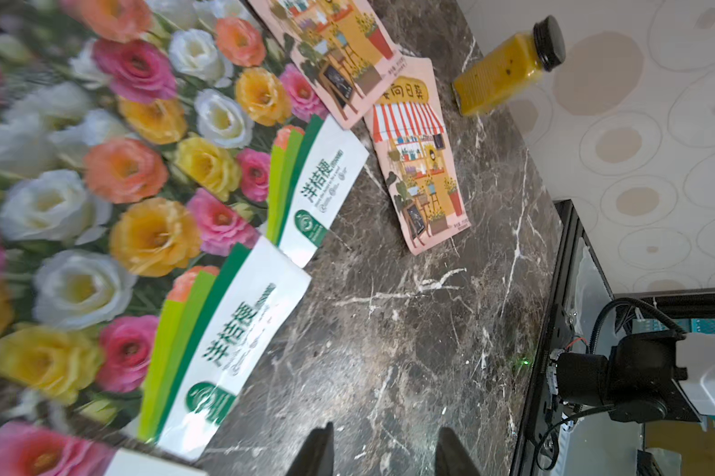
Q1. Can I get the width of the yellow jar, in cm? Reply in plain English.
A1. To fit around the yellow jar, the fingers should spread 4.6 centimetres.

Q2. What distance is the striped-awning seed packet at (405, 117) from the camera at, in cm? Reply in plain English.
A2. The distance between the lens and the striped-awning seed packet at (405, 117) is 29.2 centimetres.

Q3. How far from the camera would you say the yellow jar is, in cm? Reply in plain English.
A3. The range from the camera to the yellow jar is 29.7 centimetres.

